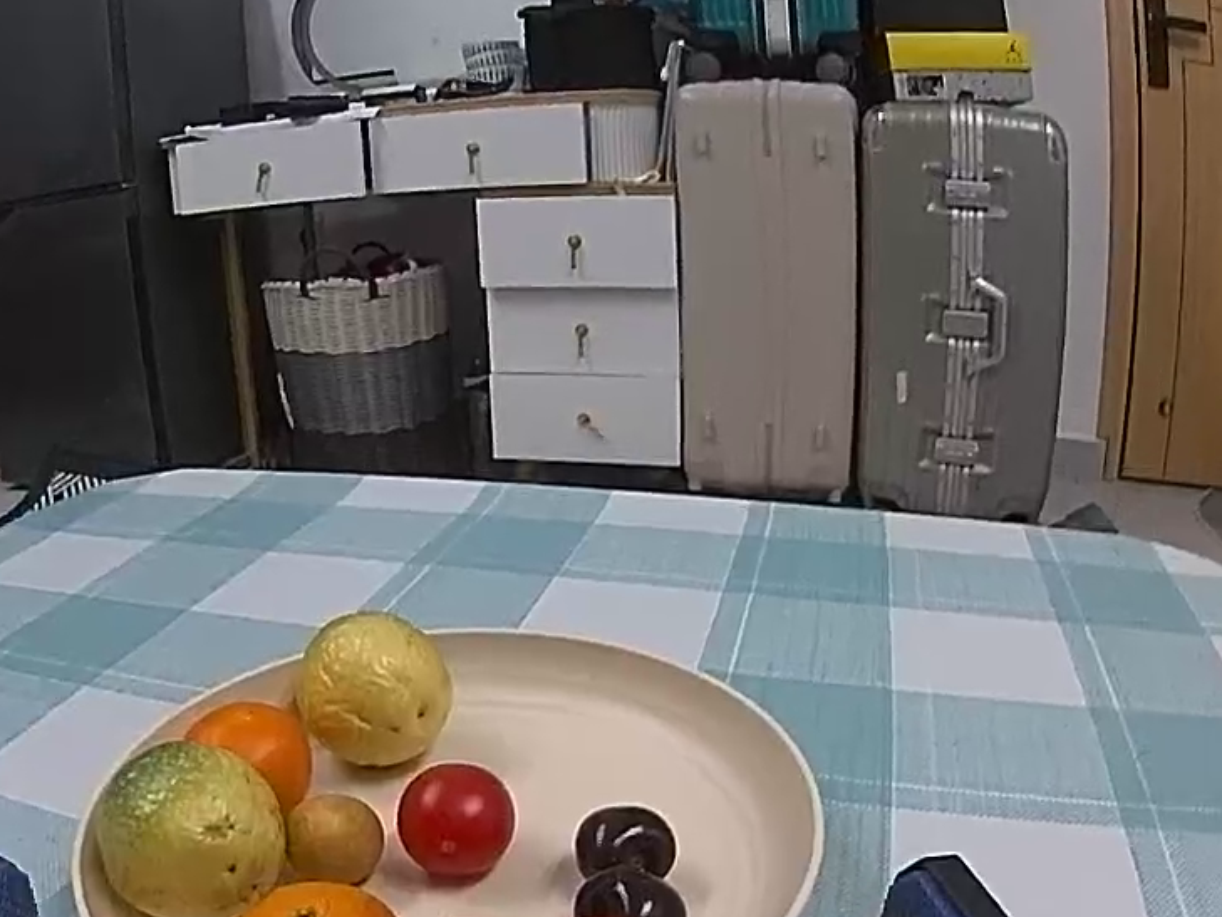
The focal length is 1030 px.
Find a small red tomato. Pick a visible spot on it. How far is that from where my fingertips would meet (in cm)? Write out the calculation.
Where the fingertips would meet: pixel (468, 865), depth ≈ 12.9 cm
Small red tomato: pixel (453, 818), depth ≈ 24.8 cm
Ahead = object depth − fingertip depth = 24.8 − 12.9 = 11.9 cm
Right of the fingertips ≈ -0.3 cm
Down from the fingertips ≈ 2.2 cm
Straight-line distance = √(ahead² + right² + down²) = √(11.9² + (-0.3)² + 2.2²) = 12.1 cm
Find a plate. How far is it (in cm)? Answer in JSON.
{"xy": [574, 721], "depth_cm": 31.6}
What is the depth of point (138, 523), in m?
0.546
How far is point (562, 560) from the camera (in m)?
0.458
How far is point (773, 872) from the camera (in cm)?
23.4
